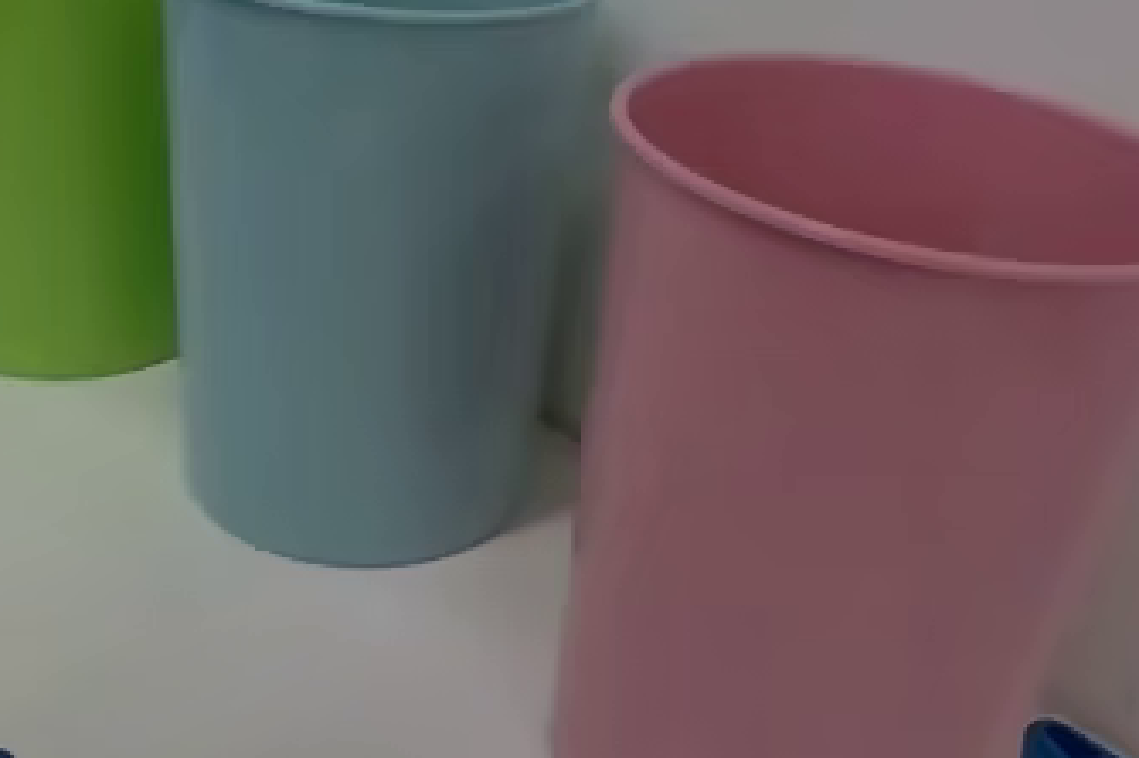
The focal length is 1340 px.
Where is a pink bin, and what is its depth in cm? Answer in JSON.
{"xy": [858, 412], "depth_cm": 31.5}
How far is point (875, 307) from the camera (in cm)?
29.9
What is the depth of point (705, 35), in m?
0.515
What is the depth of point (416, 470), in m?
0.522
